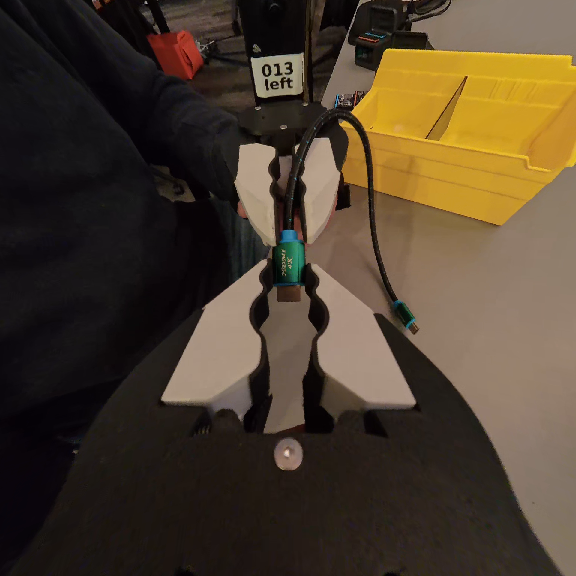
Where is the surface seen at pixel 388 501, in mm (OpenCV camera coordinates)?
(18, 38, 43)

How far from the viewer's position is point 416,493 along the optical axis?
0.045 metres

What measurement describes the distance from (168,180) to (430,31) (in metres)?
1.561

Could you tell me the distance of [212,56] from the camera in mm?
2576

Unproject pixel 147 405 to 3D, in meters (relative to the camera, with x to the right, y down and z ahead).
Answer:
(-0.036, 0.030, 0.062)

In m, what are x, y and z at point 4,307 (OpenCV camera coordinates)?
(-0.221, 0.016, 0.189)

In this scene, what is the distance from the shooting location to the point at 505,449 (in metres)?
0.221

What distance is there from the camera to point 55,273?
0.696 ft

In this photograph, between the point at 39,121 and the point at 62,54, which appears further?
the point at 62,54

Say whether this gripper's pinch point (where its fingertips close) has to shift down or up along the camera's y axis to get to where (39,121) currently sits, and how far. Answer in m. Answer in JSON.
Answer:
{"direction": "up", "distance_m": 0.126}

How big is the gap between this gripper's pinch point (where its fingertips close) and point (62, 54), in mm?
316

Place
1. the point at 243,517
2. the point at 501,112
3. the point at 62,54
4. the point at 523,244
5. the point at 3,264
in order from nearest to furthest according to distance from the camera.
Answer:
the point at 243,517 < the point at 3,264 < the point at 62,54 < the point at 523,244 < the point at 501,112

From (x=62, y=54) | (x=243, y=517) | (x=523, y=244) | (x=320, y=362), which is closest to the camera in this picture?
(x=243, y=517)

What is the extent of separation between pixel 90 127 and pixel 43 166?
0.065m

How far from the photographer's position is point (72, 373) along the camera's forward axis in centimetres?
23.2

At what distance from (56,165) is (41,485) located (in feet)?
0.935

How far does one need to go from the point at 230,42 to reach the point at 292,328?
3.771 meters

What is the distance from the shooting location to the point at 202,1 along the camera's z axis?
3616mm

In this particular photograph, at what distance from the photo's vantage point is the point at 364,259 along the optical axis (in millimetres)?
342

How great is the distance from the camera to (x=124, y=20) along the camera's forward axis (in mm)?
1617

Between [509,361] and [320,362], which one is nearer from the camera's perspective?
[320,362]

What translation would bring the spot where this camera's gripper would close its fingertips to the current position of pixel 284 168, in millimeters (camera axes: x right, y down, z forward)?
(-3, -87, 54)

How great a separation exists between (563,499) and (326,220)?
11.93 inches

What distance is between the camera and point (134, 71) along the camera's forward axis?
0.977 ft

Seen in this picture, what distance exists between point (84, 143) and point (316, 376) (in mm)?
308

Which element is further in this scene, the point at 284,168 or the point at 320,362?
the point at 284,168

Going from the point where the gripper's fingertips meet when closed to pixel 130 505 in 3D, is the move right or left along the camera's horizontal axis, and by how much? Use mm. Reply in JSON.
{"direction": "left", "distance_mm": 28}
